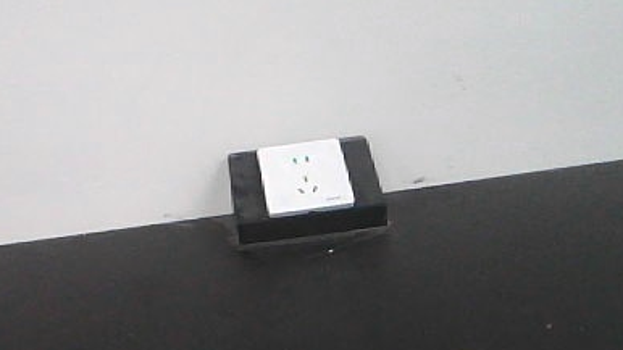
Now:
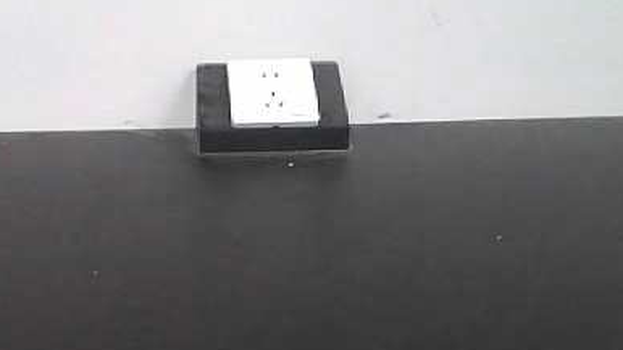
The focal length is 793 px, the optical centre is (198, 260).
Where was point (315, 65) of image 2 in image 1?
[344, 143]
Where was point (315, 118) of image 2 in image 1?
[350, 200]
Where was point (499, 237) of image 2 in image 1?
[549, 324]
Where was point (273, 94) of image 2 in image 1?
[305, 179]
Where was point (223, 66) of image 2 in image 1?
[254, 155]
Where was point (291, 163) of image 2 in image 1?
[331, 249]
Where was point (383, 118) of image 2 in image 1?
[417, 183]
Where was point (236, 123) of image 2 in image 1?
[272, 213]
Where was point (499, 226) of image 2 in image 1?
[548, 309]
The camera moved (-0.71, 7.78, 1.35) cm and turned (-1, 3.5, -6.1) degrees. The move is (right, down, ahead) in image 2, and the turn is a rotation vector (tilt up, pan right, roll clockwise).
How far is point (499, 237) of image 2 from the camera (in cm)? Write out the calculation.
Match in image 1: (549, 324)
Lens distortion: small
Without the rotation = (549, 324) rotated by (1, -3.5, 6.1) degrees = (484, 342)
Disparity in y = 342 − 237 = 105 px
Pixels from centre = 342 − 260 = 82 px
Depth = (focal length × move down − pixels from centre × move ahead) / disparity = (793 × 7.78 − 82 × 1.35) / 105 = (6169.54 − 110.7) / 105 = 6058.84 / 105 = 57.7 cm
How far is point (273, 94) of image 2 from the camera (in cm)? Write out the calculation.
Match in image 1: (305, 179)
Lens distortion: small
Without the rotation = (305, 179) rotated by (1, -3.5, 6.1) degrees = (265, 175)
Disparity in y = 175 − 94 = 81 px
Pixels from centre = 175 − 260 = -85 px
Depth = (focal length × move down − pixels from centre × move ahead) / disparity = (793 × 7.78 − (-85) × 1.35) / 81 = (6169.54 − (-114.75)) / 81 = 6284.29 / 81 = 77.6 cm
